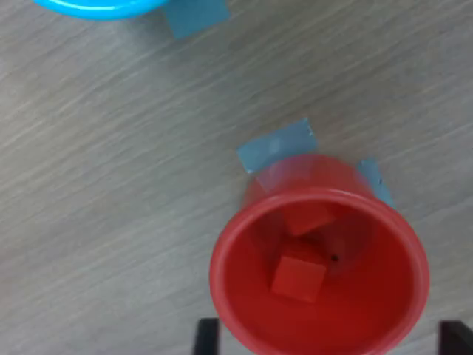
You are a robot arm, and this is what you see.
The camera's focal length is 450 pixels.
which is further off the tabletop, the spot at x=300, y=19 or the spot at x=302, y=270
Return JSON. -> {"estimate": "spot at x=302, y=270"}
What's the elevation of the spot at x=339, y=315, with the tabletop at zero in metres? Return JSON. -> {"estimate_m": 0.046}
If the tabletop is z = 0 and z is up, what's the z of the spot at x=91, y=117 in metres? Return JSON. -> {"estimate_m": 0.000}
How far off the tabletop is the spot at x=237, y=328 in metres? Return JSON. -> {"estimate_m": 0.074}
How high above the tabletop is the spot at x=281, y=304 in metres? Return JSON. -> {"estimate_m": 0.039}
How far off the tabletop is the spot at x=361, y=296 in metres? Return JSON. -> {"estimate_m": 0.039}
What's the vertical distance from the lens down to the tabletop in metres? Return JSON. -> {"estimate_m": 0.246}
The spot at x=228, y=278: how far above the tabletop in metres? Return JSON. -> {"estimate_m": 0.069}
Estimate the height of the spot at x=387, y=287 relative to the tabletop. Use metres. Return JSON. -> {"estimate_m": 0.051}
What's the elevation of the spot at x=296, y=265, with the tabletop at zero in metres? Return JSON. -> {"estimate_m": 0.033}
